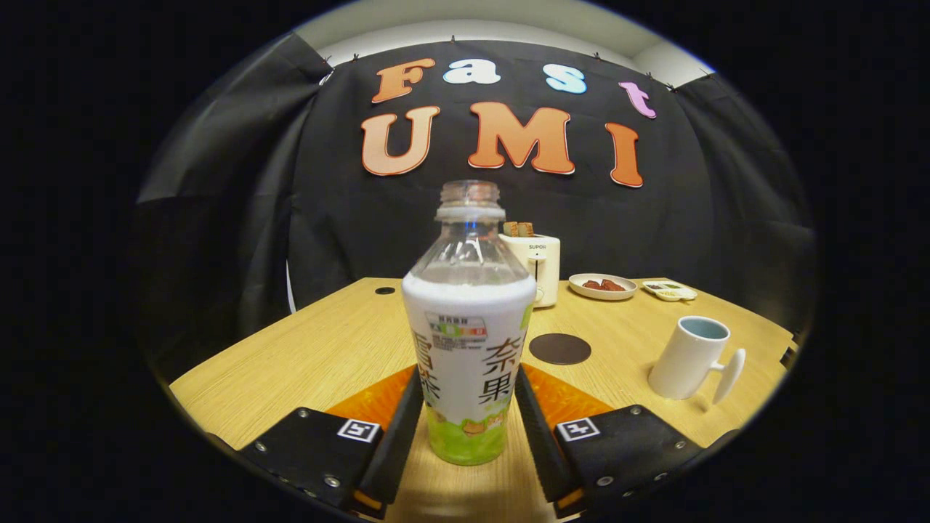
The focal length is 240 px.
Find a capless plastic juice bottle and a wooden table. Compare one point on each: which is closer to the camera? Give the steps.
Capless plastic juice bottle: pixel (466, 341), depth ≈ 9.2 cm
Wooden table: pixel (312, 349), depth ≈ 26.8 cm
Depths: 9.2 < 26.8
Closer to the camera: capless plastic juice bottle
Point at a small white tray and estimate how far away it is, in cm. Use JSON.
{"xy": [670, 291], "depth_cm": 47.9}
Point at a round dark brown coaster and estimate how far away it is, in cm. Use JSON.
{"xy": [559, 349], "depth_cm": 29.3}
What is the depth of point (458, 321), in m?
0.09
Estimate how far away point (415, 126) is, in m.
0.64
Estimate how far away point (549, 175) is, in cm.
66.0
